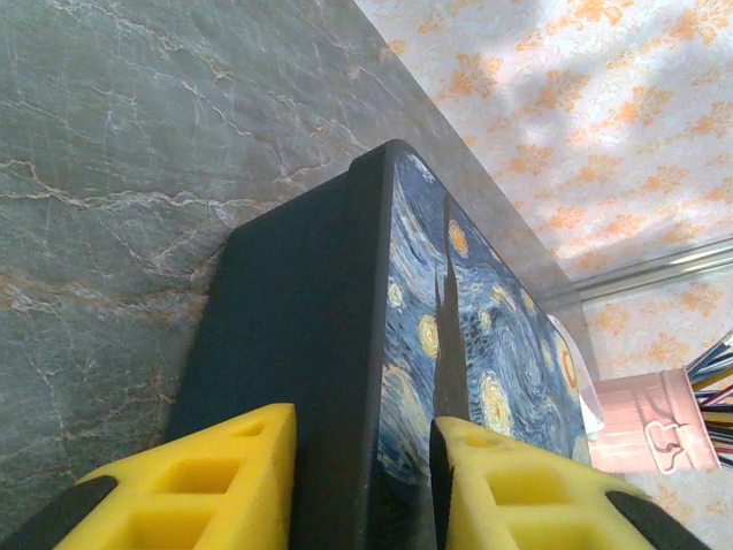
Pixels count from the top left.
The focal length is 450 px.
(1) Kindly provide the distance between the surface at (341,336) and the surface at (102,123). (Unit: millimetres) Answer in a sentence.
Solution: A straight line from the surface at (341,336) to the surface at (102,123) would be 111 mm long.
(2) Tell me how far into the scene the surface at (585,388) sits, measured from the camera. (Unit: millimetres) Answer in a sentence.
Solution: Measured from the camera, the surface at (585,388) is 399 mm away.
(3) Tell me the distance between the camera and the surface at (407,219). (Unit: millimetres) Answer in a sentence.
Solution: From the viewpoint of this photo, the surface at (407,219) is 126 mm away.
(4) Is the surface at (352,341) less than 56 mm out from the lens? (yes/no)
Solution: no
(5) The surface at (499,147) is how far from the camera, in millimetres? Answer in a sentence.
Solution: In this image, the depth of the surface at (499,147) is roughly 524 mm.
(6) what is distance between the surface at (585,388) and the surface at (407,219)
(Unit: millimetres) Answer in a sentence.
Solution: The actual distance between the surface at (585,388) and the surface at (407,219) is close to 348 mm.
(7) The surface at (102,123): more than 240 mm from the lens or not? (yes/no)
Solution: no
